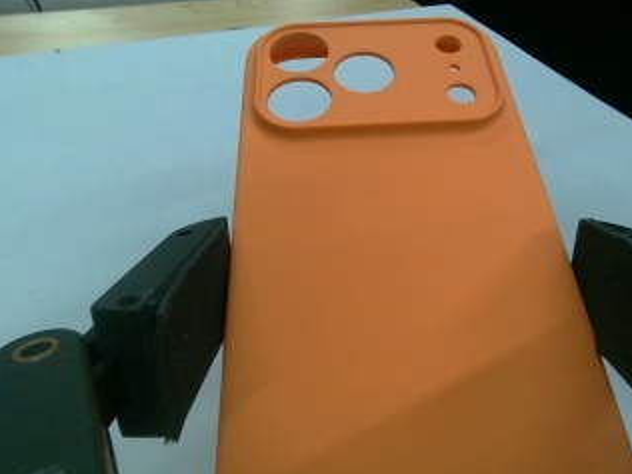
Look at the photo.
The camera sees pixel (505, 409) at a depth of 7 centimetres.
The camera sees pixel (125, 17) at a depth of 40 centimetres.
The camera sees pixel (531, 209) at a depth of 9 centimetres.
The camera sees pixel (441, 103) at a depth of 10 centimetres.
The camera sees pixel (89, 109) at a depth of 27 centimetres.
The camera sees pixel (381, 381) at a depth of 7 centimetres.
